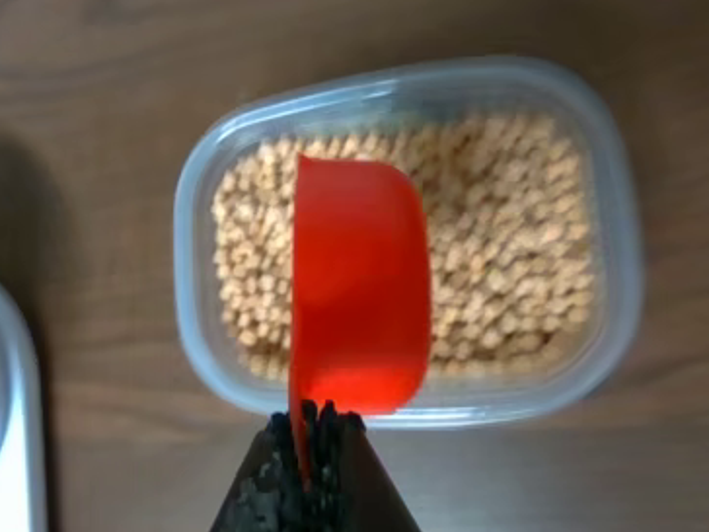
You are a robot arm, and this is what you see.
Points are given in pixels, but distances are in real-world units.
**How far off is the point at 57,349 from the point at 318,137?**
~20.9 centimetres

**Which is closer to the camera if you compare the point at 597,240 and the point at 184,392?**
the point at 597,240

**At what distance from the camera does the point at 573,250 appear?**
~22.0 centimetres

**Distance of the point at 250,529 from the lens?**
~6.9 centimetres

**Find the real distance, not the image one, between the point at 250,529 and the point at 597,240.**
~17.3 centimetres

**Would you say the point at 84,184 is behind the point at 318,137, depth-wise, from the camera's view? Yes or no?**
yes

**Find the distance between the point at 573,250 and the point at 184,392.**
~20.3 centimetres

**Is the point at 57,349 in excess of 20 centimetres from the lens? Yes or no?**
yes

